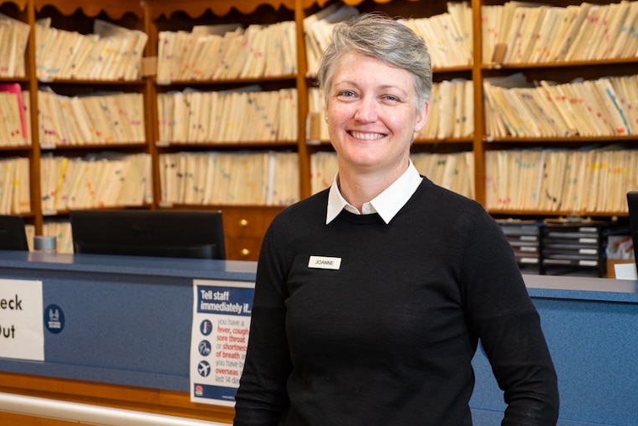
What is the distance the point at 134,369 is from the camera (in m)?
2.16

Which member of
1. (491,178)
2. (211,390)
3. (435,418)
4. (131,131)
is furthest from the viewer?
(131,131)

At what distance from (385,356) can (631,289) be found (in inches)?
26.7

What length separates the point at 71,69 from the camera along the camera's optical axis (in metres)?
4.90

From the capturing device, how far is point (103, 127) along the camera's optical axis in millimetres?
5083

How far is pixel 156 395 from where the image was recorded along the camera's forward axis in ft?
6.99

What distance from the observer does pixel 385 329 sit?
4.10ft

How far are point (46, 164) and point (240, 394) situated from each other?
3.69 metres

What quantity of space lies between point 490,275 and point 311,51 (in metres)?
3.63

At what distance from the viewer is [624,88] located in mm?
3989

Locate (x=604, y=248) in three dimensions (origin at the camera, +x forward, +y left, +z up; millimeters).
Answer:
(3927, -1289, -162)

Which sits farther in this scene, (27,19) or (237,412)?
(27,19)

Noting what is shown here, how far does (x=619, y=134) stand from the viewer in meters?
4.00

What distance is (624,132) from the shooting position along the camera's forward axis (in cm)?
400

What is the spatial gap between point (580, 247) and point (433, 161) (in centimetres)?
95

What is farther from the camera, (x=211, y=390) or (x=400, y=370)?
(x=211, y=390)

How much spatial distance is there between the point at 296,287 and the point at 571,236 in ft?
9.25

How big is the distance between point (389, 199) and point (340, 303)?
0.18 meters

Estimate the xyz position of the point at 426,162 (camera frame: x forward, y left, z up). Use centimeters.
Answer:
(456, -56, 26)

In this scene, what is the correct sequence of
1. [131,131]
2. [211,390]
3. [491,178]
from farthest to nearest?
[131,131], [491,178], [211,390]

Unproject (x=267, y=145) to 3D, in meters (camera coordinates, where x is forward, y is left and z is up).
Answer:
(5.21, 0.31, 0.40)

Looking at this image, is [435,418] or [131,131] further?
[131,131]

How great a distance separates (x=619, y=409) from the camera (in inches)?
65.7
